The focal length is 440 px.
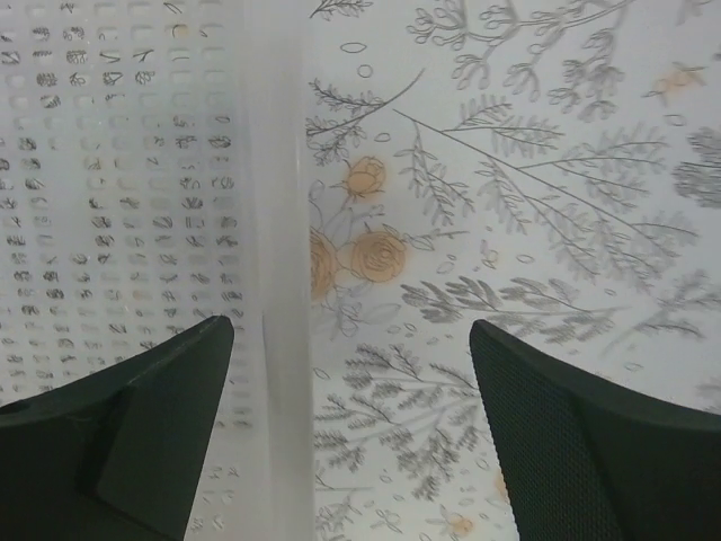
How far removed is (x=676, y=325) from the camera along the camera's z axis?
0.224 m

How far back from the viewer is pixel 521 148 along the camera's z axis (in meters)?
0.205

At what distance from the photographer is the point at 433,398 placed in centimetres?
24.3

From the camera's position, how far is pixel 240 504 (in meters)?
0.270

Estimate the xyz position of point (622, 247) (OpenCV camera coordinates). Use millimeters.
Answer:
(133, -13, 215)

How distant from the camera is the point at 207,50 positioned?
20.1 centimetres

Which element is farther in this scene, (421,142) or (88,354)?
(88,354)

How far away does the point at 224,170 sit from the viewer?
0.215m

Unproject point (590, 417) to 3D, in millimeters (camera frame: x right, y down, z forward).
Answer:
(41, 24, 75)

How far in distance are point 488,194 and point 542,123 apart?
3.9 centimetres

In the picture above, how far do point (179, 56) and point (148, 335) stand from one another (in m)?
0.143

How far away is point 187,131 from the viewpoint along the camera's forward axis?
211 mm

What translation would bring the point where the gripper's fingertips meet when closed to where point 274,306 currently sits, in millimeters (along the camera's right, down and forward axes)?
(-39, -1, 83)

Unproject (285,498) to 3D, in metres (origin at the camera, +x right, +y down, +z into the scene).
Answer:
(-0.040, 0.136, 0.267)

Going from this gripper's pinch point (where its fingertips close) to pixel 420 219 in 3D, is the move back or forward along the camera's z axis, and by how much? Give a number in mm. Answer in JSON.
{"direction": "forward", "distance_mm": 67}

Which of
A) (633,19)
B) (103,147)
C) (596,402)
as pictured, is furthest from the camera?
(103,147)

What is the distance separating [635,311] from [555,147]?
3.73 inches

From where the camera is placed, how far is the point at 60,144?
0.215 metres

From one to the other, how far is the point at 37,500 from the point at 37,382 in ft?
0.774

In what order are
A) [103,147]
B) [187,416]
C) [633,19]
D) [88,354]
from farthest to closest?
[88,354], [103,147], [633,19], [187,416]

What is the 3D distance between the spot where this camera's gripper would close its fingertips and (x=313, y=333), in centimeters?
8.9

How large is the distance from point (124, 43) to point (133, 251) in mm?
99

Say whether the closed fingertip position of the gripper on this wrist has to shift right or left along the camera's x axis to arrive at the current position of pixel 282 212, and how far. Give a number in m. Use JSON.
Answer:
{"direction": "left", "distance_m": 0.033}

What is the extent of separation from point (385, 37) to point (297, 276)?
11.9 centimetres

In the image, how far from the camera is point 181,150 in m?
0.213

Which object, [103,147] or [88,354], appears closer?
[103,147]

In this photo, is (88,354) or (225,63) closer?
(225,63)
